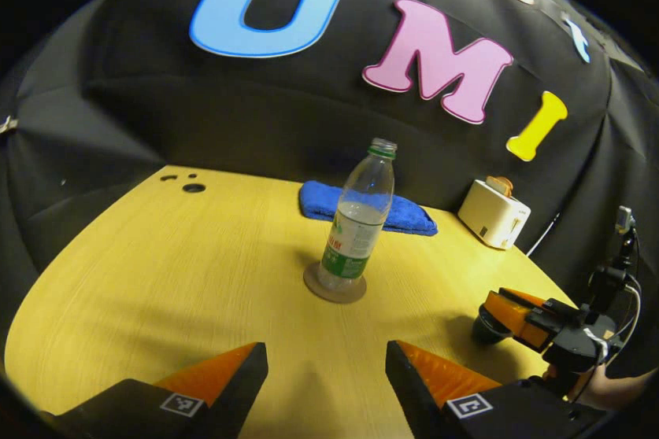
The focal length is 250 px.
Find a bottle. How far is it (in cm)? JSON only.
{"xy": [362, 207], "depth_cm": 28.2}
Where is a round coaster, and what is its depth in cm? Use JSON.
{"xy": [351, 293], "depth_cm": 36.6}
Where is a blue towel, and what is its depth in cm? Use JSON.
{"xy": [408, 219], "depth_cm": 57.9}
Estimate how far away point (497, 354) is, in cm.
29.1
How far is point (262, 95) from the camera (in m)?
0.435
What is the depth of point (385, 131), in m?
0.526
